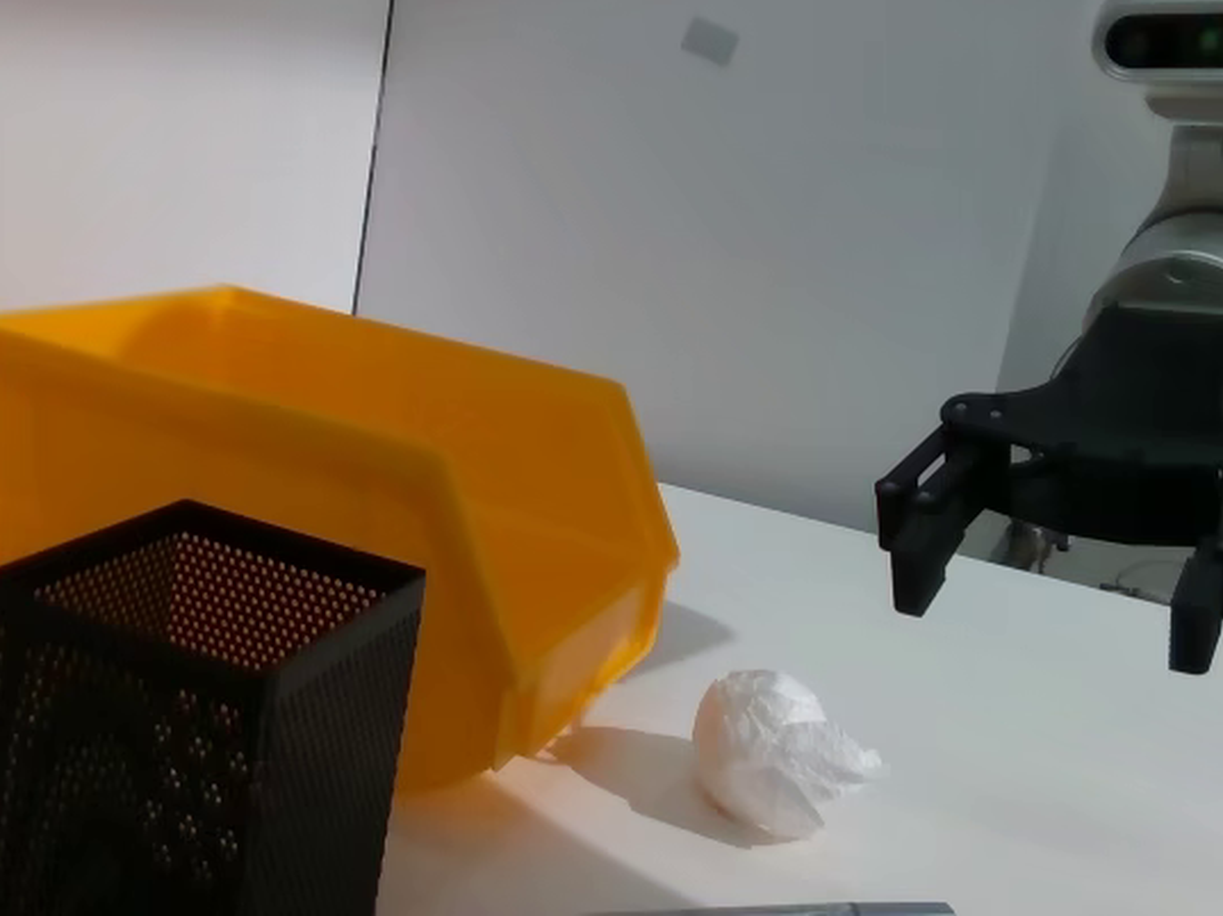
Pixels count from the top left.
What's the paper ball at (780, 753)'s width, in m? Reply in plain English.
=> Width-wise, the paper ball at (780, 753) comes in at 0.05 meters.
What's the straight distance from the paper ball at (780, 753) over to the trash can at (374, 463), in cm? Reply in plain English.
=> The segment joining the paper ball at (780, 753) and the trash can at (374, 463) has a length of 16 centimeters.
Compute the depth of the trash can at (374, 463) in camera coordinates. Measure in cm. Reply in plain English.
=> The trash can at (374, 463) has a depth from the camera of 40 centimeters.
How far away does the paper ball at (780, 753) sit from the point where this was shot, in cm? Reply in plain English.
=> From the lens, the paper ball at (780, 753) is about 44 centimeters away.
